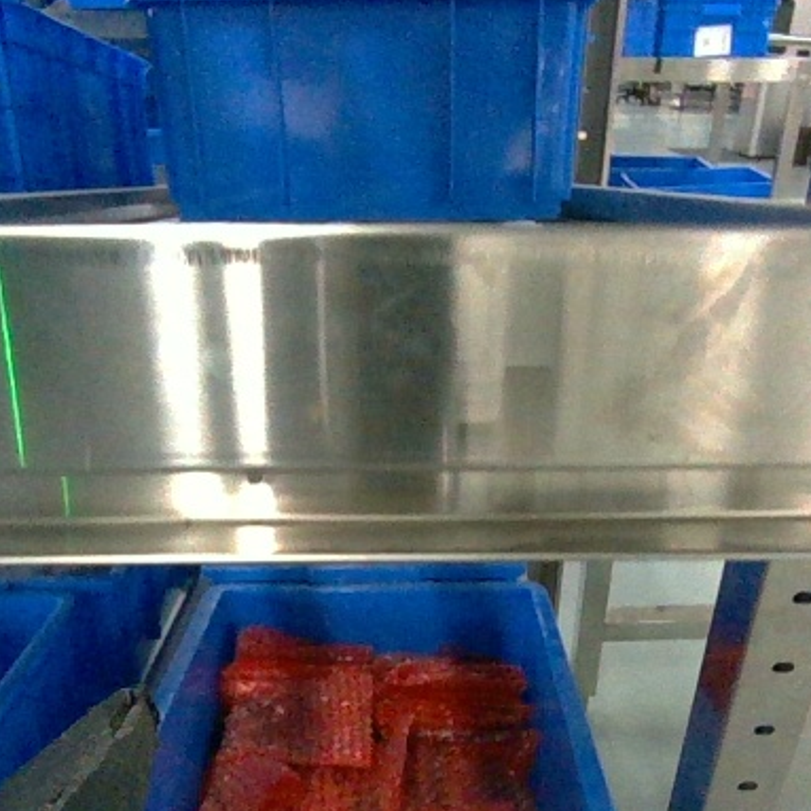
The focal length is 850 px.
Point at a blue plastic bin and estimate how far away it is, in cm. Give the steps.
Position in the image: (308, 104)
Endpoints: (161, 106), (577, 106)
Size in the image = 577 − 161 = 416 px
Actual size ≈ 32.2 cm
Distance from the camera = focal length × actual size / size in the image = 850 × 32.2 / 416 = 65.8 cm
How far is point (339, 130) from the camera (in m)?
0.664
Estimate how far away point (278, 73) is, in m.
0.647
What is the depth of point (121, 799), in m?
0.090
